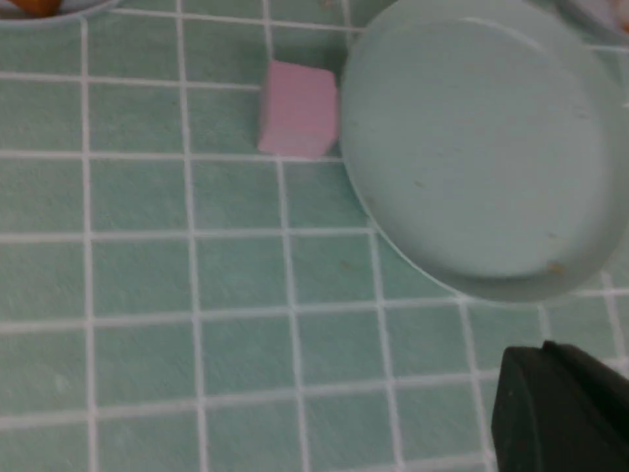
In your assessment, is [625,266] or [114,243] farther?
[625,266]

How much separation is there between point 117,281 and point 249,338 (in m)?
0.069

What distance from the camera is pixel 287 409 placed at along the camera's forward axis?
0.950 ft

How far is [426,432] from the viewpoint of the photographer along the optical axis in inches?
11.98

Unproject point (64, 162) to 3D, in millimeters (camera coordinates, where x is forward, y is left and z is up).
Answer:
(291, 122, 36)

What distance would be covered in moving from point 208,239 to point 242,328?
0.048 meters

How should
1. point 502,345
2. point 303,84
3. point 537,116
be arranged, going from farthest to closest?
1. point 537,116
2. point 502,345
3. point 303,84

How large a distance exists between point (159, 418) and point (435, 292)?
0.157 metres

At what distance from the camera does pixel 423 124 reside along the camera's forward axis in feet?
1.135

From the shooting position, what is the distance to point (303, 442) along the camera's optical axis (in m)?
0.288

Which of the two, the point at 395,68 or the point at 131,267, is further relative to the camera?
the point at 395,68

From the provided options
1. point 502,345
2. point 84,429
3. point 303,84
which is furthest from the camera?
point 502,345

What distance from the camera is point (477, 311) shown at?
0.328 meters

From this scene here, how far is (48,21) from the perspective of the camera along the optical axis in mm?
299

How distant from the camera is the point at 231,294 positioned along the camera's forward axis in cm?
29.6

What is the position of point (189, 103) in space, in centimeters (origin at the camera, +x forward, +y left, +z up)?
(31.5, 6.7, 7.0)

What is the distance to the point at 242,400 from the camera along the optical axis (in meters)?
0.285

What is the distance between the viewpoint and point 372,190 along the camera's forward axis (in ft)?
1.066

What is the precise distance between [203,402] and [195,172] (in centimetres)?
11.5

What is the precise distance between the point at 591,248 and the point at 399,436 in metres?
0.159

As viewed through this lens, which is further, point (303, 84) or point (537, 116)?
point (537, 116)

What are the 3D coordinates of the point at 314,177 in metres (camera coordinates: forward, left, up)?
(0.323, 0.000, 0.032)

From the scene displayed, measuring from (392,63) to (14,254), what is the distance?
22.7 cm
